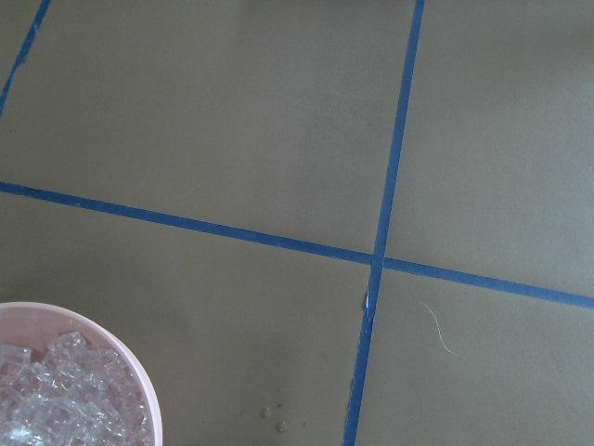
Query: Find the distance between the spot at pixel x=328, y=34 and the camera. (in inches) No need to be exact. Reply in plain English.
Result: Measured from the camera, the spot at pixel x=328, y=34 is 18 in away.
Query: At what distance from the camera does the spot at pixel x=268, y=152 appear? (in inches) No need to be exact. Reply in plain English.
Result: The range from the camera to the spot at pixel x=268, y=152 is 17 in.
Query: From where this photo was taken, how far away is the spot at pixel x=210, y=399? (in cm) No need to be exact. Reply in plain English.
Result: The spot at pixel x=210, y=399 is at a depth of 37 cm.
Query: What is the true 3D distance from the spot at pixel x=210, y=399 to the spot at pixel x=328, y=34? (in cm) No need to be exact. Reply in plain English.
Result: The distance of the spot at pixel x=210, y=399 from the spot at pixel x=328, y=34 is about 38 cm.
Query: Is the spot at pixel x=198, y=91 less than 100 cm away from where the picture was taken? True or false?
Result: True.
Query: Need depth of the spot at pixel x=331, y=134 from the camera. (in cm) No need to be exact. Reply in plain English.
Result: The range from the camera to the spot at pixel x=331, y=134 is 43 cm.
